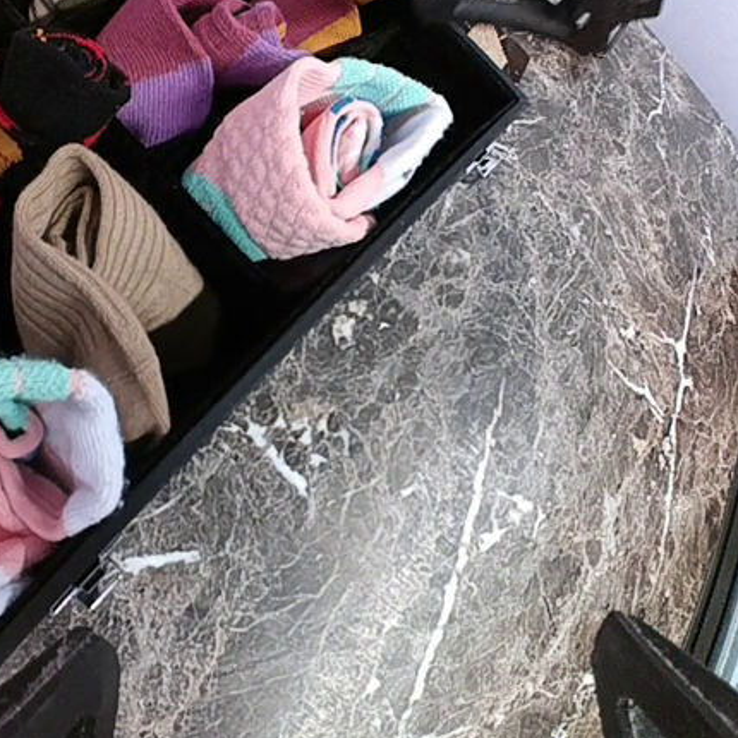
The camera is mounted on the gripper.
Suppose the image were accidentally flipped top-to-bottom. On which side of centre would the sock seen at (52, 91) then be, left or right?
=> left
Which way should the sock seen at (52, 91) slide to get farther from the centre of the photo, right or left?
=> left
